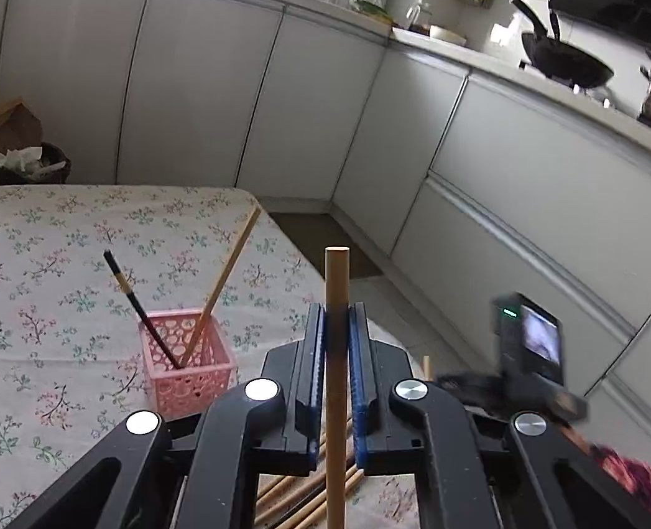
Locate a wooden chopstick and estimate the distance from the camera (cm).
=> x=336, y=288, 12.2 cm
